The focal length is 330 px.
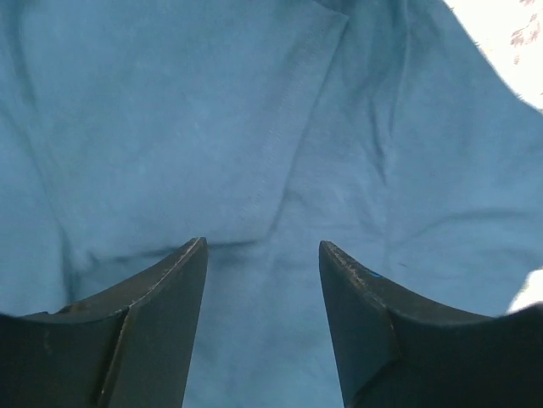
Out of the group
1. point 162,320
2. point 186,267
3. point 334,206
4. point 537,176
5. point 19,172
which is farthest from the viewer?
point 537,176

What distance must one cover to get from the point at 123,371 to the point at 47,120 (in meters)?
0.16

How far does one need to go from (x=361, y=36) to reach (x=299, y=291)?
169 mm

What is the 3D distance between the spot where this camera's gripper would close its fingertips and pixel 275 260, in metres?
0.06

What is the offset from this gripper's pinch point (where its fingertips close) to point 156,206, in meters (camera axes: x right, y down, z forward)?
(-0.059, -0.019, 0.035)

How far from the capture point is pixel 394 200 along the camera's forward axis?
22.7cm

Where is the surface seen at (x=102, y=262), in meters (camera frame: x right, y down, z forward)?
(-0.090, 0.031, 0.184)

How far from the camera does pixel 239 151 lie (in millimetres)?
198

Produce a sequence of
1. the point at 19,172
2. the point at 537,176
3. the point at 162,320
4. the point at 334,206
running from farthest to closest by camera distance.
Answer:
1. the point at 537,176
2. the point at 334,206
3. the point at 19,172
4. the point at 162,320

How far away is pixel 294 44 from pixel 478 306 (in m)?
0.23

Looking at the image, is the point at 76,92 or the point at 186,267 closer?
the point at 186,267

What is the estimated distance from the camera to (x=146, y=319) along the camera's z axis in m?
0.08

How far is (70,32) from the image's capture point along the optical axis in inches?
6.87

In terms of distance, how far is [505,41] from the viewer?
0.24m

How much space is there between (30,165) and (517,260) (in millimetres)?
340

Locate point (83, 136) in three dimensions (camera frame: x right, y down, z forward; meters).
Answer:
(-0.097, -0.038, 0.177)

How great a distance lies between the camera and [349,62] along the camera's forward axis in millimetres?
214

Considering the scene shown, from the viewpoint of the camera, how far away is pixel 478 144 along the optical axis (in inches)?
9.55

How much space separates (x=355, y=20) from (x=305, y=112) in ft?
0.23

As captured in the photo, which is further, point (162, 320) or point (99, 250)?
point (99, 250)

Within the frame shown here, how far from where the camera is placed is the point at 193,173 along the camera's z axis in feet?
0.63

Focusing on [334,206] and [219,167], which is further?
[334,206]

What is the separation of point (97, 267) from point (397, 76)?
22.2 centimetres

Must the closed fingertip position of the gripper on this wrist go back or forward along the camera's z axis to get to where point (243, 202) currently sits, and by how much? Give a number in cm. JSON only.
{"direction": "forward", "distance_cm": 4.7}

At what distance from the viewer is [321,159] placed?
213mm

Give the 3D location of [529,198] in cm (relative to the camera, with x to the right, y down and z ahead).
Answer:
(20.8, -0.7, 25.8)

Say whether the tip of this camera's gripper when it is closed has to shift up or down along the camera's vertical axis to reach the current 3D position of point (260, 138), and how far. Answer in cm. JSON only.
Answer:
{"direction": "up", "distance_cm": 6.0}
